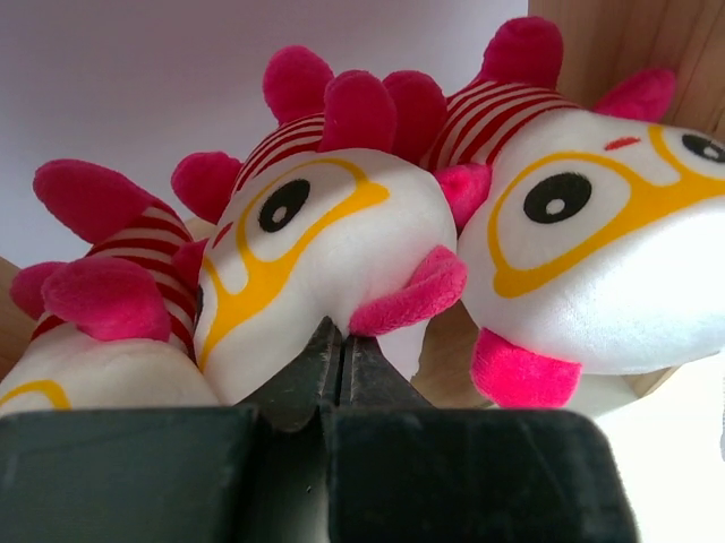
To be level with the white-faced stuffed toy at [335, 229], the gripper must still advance 17 mm.
